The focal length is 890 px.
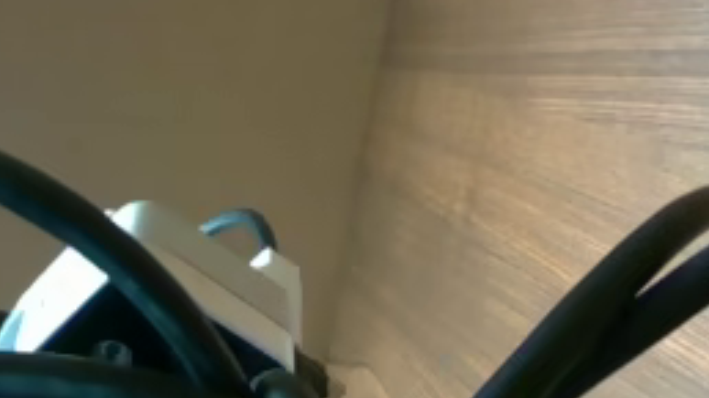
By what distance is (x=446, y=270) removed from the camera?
2.267 ft

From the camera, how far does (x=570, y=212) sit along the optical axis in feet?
1.757

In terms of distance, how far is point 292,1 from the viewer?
84.9 centimetres

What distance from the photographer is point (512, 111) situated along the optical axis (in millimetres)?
621

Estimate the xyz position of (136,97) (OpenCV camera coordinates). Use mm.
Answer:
(-204, -94, 833)

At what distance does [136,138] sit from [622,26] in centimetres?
48.9

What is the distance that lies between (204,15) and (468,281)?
0.367 metres

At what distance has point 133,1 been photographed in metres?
0.813

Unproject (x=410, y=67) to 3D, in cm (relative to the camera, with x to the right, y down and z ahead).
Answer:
(5.1, -11.9, 81.4)

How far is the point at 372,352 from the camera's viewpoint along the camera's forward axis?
0.819 meters

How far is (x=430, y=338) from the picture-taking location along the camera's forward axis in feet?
2.307

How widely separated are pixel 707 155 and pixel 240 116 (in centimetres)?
51.8

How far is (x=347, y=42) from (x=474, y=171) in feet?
0.863

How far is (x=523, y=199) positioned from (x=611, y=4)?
138 mm

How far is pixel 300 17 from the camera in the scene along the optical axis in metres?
0.855

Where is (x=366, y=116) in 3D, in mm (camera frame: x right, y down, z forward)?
(12, -82, 895)

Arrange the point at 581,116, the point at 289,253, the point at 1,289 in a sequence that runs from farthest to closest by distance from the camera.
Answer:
1. the point at 289,253
2. the point at 1,289
3. the point at 581,116

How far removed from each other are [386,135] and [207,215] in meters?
0.191

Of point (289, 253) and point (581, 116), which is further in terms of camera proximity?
point (289, 253)

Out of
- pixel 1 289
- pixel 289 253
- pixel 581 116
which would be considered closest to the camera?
pixel 581 116

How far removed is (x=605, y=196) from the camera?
504mm
